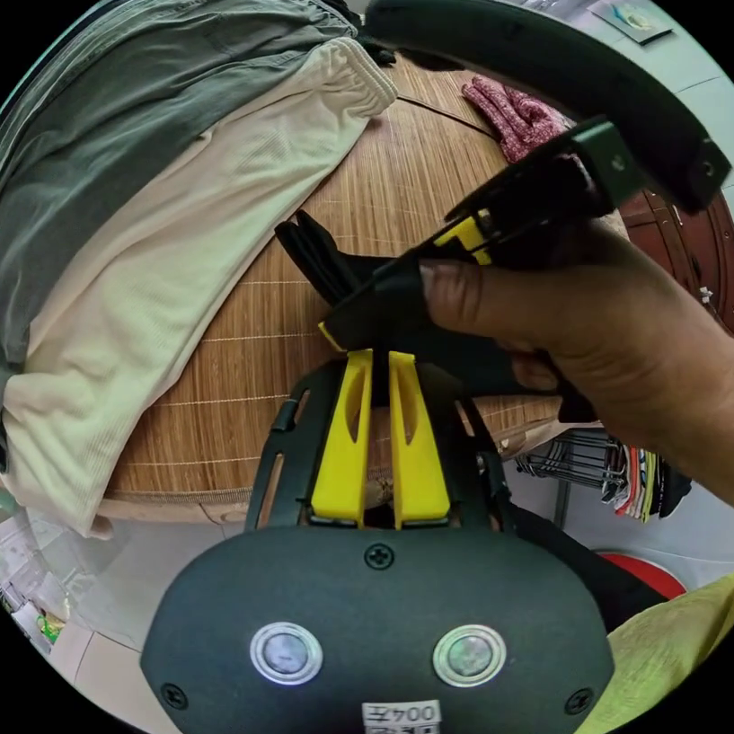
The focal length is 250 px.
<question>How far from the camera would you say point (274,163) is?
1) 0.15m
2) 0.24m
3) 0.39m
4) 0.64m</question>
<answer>2) 0.24m</answer>
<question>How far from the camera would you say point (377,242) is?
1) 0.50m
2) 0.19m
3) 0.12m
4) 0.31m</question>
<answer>4) 0.31m</answer>
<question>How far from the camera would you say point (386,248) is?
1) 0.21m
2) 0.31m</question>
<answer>2) 0.31m</answer>
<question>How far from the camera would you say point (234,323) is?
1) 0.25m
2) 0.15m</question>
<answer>1) 0.25m</answer>
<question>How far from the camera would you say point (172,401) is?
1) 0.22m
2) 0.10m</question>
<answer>1) 0.22m</answer>
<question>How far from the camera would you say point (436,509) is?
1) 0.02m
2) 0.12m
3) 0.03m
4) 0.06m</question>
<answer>4) 0.06m</answer>
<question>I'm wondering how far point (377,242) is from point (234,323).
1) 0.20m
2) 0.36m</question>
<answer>1) 0.20m</answer>
